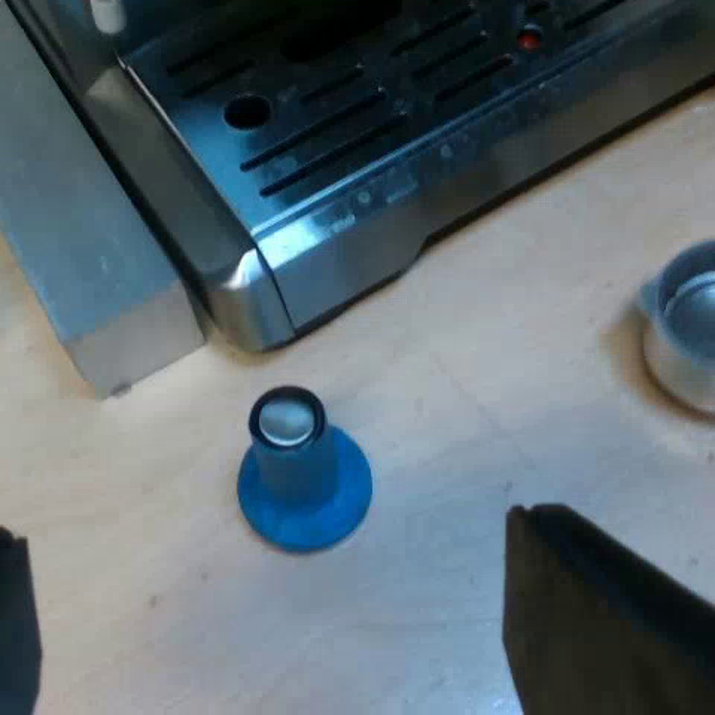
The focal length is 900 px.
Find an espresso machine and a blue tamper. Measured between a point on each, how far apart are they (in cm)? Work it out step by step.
Espresso machine: pixel (194, 224), depth ≈ 34.8 cm
Blue tamper: pixel (301, 477), depth ≈ 30.0 cm
Offset in the image plane ≈ 10.0 cm
Depth offset = 34.8 − 30.0 = 4.8 cm
Total distance = √(offset in the image plane² + depth offset²) = √(10.0² + 4.8²) = 11.1 cm
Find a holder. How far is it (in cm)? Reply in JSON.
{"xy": [690, 325], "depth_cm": 34.3}
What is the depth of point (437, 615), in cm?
32.0
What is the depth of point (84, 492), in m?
0.361
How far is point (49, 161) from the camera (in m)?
0.374
